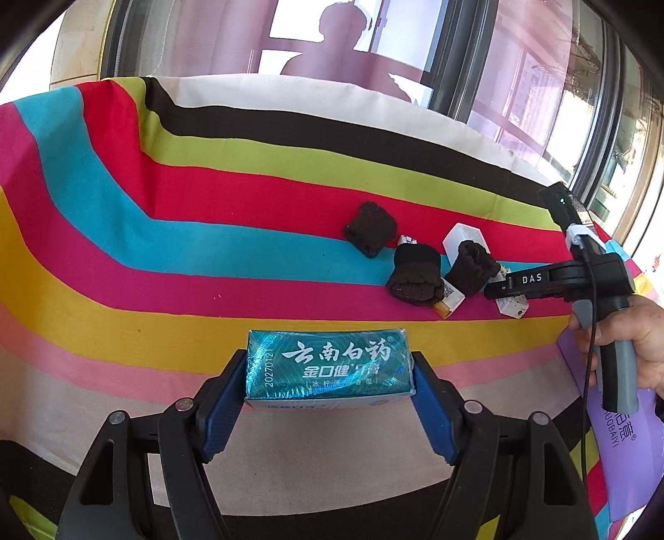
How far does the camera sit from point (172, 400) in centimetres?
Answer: Approx. 11.7 cm.
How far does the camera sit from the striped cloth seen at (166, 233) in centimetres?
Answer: Approx. 20.6 cm.
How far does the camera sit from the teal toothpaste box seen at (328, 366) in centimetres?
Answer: Approx. 9.5 cm.
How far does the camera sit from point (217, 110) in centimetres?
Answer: Approx. 22.7 cm.
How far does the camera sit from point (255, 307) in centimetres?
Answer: Approx. 18.2 cm.
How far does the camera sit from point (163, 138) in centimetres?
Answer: Approx. 20.4 cm.
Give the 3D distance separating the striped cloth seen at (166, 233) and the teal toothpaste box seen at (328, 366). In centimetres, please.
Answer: Approx. 20.6 cm.
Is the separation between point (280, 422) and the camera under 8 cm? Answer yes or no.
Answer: No.
